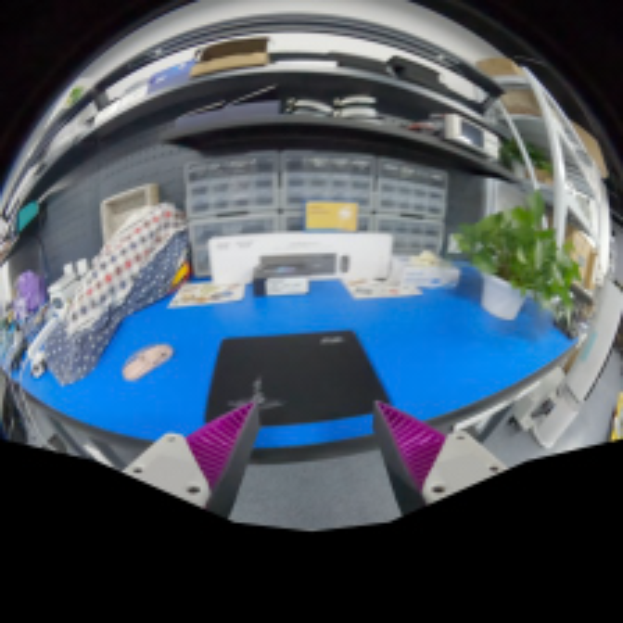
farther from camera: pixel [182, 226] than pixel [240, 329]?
Yes.

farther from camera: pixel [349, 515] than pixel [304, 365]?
Yes.

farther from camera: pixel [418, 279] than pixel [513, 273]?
Yes.

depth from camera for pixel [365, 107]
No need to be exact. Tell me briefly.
Close to 52 centimeters.

